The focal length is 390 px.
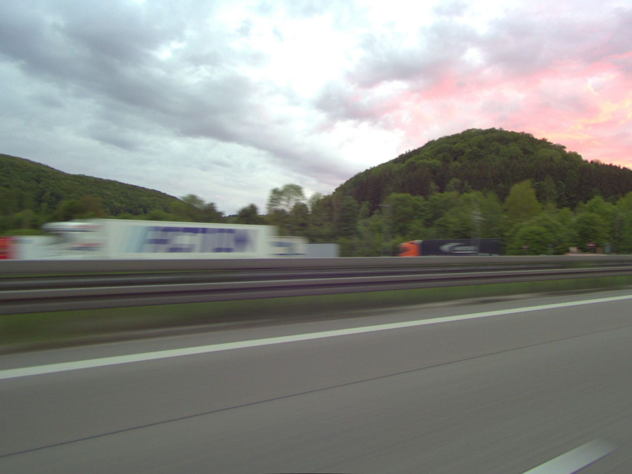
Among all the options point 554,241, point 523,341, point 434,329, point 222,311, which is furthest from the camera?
point 554,241

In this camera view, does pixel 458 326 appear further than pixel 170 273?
No

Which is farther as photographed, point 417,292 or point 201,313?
point 417,292

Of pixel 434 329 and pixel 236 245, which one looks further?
pixel 236 245

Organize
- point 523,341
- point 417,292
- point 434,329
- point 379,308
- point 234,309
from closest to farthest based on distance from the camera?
point 523,341
point 434,329
point 234,309
point 379,308
point 417,292

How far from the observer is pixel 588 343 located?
5.82 metres

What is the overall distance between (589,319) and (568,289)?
609 cm

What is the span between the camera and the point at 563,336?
630 centimetres

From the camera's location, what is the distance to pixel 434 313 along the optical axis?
810 centimetres

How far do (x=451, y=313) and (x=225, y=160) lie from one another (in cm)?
2717

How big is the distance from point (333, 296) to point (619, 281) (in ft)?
43.4

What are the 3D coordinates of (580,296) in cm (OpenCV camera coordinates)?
(753, 164, 1112)

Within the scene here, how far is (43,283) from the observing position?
657cm

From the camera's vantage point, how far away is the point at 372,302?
944 cm

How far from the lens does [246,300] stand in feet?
25.5

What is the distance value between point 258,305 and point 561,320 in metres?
6.06

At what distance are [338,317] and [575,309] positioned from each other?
5667mm

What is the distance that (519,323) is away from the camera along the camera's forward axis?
7.32 metres

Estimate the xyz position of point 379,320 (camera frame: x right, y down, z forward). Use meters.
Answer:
(1.19, 1.51, 7.29)

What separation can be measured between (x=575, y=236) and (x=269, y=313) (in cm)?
8768

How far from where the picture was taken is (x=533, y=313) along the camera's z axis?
27.8 ft

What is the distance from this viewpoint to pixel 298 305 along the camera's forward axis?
8.34m

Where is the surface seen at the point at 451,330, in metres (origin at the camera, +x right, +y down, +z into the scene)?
(2.30, 1.52, 6.64)
